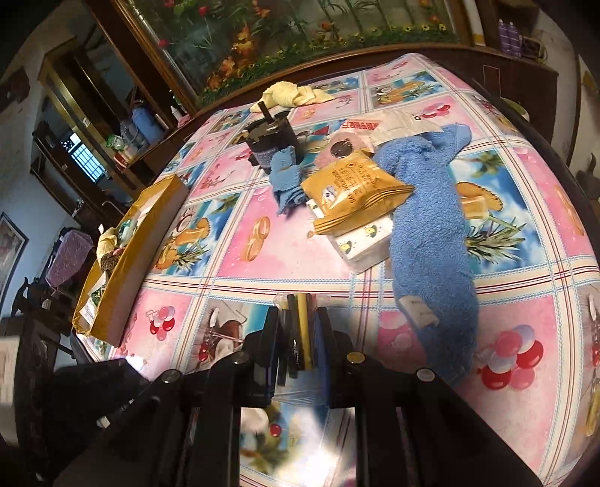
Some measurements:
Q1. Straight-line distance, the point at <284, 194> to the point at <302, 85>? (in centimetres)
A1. 56.1 centimetres

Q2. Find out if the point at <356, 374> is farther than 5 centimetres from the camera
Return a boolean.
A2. true

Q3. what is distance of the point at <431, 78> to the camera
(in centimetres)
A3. 26.0 centimetres

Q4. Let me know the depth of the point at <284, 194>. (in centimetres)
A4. 20.9 centimetres

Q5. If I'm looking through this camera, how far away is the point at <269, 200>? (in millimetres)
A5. 250 millimetres

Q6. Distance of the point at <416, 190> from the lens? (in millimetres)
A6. 127 millimetres

